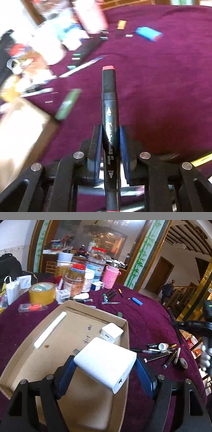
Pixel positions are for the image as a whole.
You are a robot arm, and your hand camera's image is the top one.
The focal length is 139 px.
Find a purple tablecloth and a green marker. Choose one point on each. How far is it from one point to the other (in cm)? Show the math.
Purple tablecloth: pixel (190, 83), depth ≈ 23.4 cm
Green marker: pixel (68, 104), depth ≈ 29.9 cm
Offset across the image ≈ 25.0 cm
Depth offset = 29.9 - 23.4 = 6.5 cm
Total distance = √(offset across the image² + depth offset²) = √(25.0² + 6.5²) = 25.8 cm
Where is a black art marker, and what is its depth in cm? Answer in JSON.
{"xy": [110, 108], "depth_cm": 12.0}
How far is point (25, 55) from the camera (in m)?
0.359
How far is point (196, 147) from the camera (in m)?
0.167
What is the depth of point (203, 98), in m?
0.207
